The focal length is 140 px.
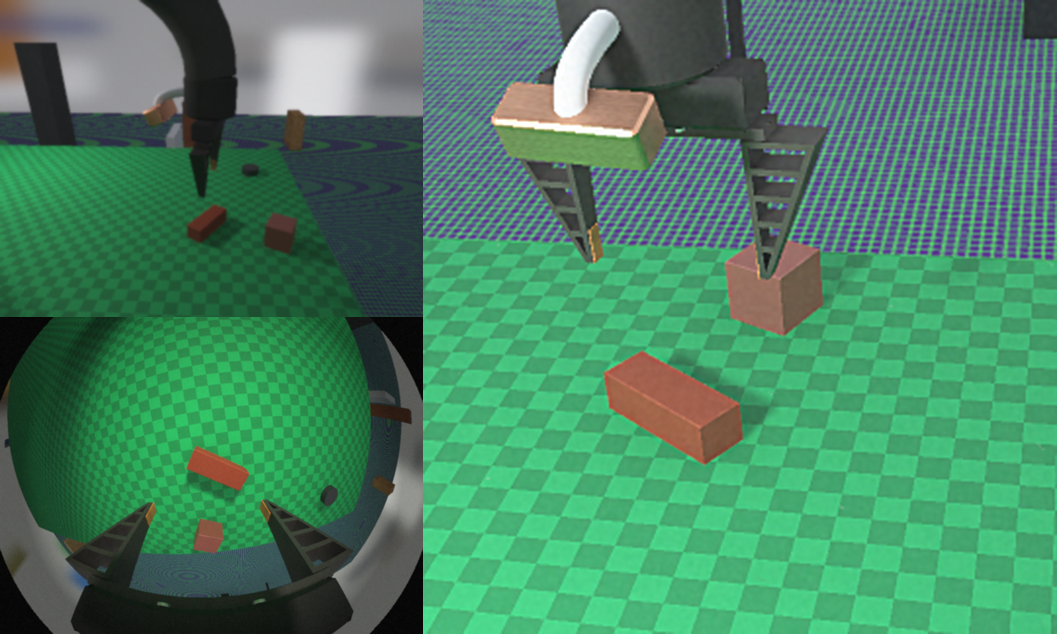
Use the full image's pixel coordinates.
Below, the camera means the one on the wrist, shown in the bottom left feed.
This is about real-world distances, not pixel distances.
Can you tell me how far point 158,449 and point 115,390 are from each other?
125 millimetres

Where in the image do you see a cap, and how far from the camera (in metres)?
(328, 495), 0.207 metres

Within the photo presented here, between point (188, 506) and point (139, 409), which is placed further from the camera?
point (188, 506)

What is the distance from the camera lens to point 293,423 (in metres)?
0.18

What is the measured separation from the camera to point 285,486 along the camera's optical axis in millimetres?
215

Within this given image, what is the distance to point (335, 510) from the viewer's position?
0.24 metres

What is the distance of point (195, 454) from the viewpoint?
0.552ft

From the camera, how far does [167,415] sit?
0.567ft

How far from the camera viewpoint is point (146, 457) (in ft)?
0.64

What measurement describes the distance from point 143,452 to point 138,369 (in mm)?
129

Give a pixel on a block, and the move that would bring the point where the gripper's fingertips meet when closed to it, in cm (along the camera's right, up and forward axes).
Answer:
(217,468), offset (1.1, 3.4, 6.5)

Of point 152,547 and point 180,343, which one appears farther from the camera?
point 152,547

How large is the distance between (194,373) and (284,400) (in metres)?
0.13

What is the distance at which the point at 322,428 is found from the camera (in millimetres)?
176

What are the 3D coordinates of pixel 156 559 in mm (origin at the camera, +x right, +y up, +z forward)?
(-781, -1192, 1613)

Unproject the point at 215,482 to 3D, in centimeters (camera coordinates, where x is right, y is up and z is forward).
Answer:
(0.6, -1.1, 21.1)

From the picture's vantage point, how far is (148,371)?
146 millimetres

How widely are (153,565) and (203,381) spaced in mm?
2291

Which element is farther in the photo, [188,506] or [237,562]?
[237,562]
